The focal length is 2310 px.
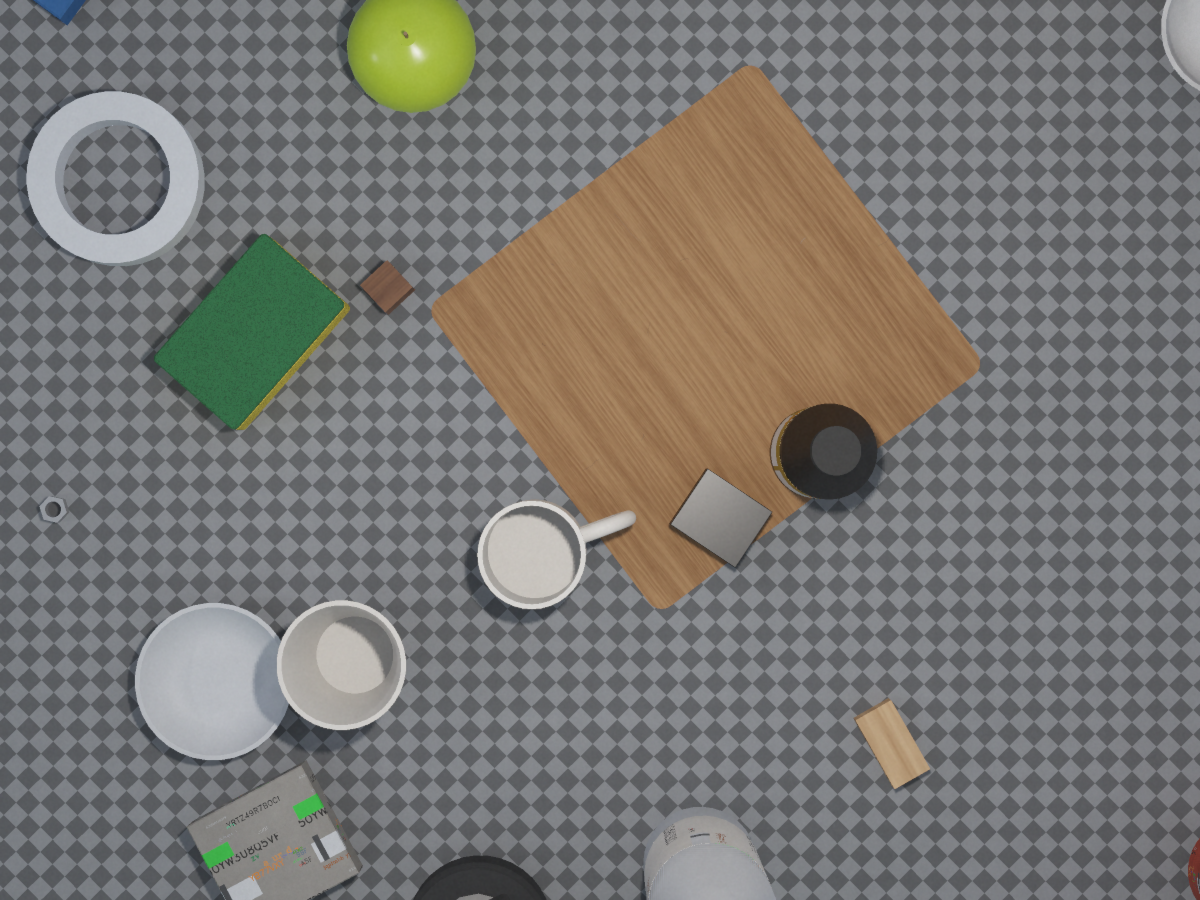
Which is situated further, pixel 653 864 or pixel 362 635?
pixel 362 635

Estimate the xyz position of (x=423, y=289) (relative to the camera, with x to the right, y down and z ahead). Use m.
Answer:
(-0.118, -0.107, 1.545)

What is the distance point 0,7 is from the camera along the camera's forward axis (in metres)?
1.546

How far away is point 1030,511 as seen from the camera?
5.063ft

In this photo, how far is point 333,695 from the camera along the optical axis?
1.521 meters

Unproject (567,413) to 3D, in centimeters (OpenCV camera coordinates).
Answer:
(-2.2, -2.4, 154.3)

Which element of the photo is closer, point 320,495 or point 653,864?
point 653,864

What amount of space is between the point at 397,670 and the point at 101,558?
22.2 centimetres

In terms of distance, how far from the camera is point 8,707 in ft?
5.059

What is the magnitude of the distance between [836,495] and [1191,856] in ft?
1.168

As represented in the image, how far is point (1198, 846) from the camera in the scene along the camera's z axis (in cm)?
152.7

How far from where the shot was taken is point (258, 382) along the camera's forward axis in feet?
4.938

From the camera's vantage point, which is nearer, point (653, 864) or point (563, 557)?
point (653, 864)

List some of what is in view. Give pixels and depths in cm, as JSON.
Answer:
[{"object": "bowl", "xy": [211, 681], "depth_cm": 153.8}, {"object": "mug", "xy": [538, 551], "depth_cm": 153.8}]

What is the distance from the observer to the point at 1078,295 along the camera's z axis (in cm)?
154.5

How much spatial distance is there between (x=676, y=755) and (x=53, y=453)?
1.518 feet

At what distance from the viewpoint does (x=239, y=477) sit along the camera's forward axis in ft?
5.064

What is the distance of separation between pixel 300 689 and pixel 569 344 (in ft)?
0.948
